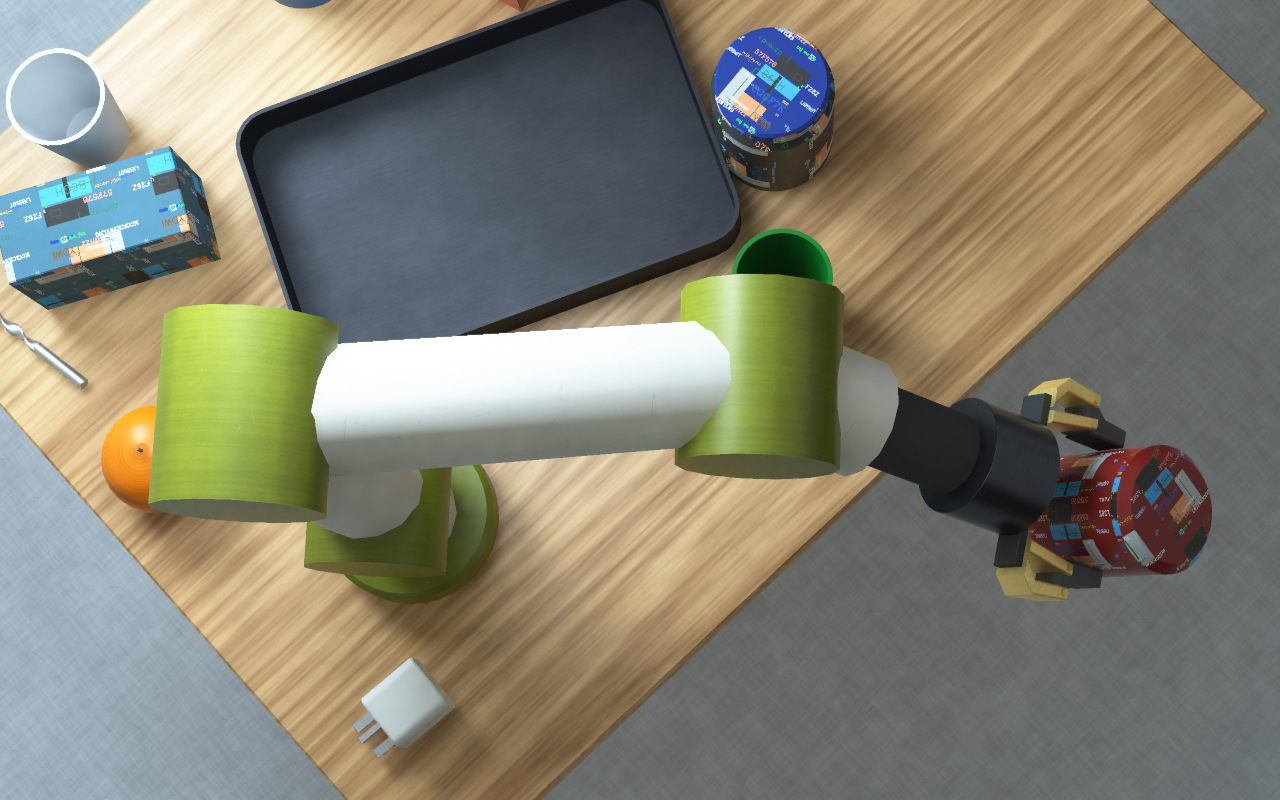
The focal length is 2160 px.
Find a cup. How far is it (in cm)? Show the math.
Position in the image: (66, 107)
Edge pixels: (13, 76), (129, 134)
Span in pixels = sqrt((129 - 13)**2 + (134 - 76)**2) = 130 px
Real span ~ 9.1 cm
Distance from the camera = focal length * real span / span in pixels = 2160 * 9.1 / 130 = 151.2 cm
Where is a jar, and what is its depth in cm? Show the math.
Position in the image: (1128, 511)
Edge pixels: (1040, 515), (1211, 507)
Span in pixels = sqrt((1211 - 1040)**2 + (515 - 507)**2) = 171 px
Real span ~ 10.0 cm
Distance from the camera = focal length * real span / span in pixels = 2160 * 10.0 / 171 = 126.3 cm
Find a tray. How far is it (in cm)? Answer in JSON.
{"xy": [492, 176], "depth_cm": 152.9}
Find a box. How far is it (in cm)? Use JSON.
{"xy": [106, 229], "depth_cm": 146.2}
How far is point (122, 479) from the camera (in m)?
1.448
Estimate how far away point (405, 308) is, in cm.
151.6
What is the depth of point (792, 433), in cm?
114.2
